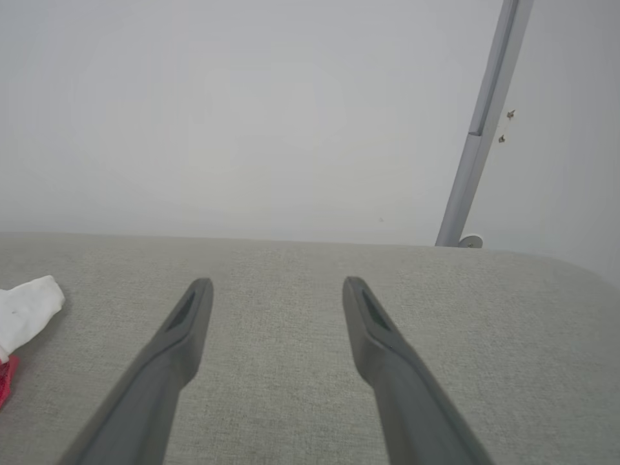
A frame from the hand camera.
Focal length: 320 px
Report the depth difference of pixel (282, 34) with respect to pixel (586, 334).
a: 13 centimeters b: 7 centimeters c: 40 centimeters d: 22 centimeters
a
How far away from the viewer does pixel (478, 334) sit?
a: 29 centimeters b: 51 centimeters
a
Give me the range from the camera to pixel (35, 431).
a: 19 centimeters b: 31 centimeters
a
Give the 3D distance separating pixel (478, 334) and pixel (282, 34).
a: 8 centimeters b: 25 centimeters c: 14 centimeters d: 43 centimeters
d
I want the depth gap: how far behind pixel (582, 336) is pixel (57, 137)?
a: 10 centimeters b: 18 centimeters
b
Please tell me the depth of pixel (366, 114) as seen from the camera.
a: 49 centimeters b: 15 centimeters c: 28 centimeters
a
